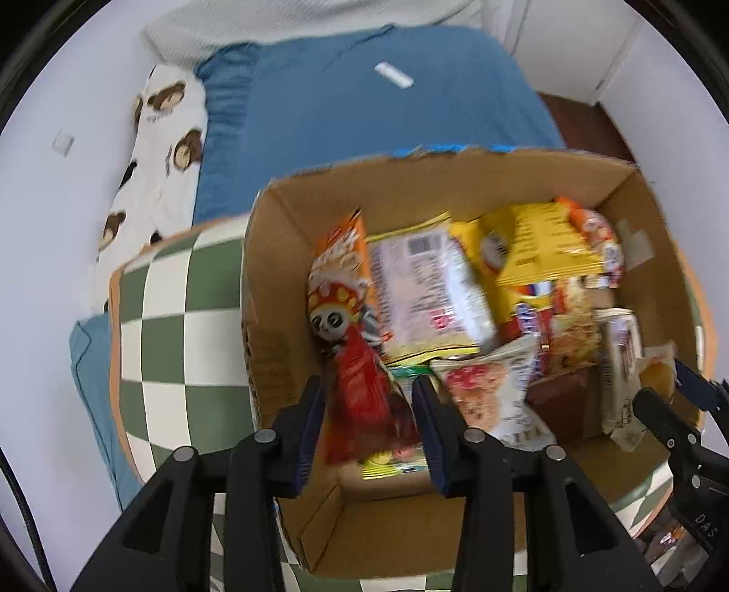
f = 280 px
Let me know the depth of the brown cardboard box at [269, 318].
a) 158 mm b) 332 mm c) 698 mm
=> a)
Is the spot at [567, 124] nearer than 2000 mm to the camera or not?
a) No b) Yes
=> b)
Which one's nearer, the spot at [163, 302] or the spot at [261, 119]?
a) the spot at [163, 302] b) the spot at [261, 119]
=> a)
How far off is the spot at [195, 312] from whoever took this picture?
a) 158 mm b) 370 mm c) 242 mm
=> c)
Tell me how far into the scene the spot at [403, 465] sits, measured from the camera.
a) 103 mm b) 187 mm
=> b)
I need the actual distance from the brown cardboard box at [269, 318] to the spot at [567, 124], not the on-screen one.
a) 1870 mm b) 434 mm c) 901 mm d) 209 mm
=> a)
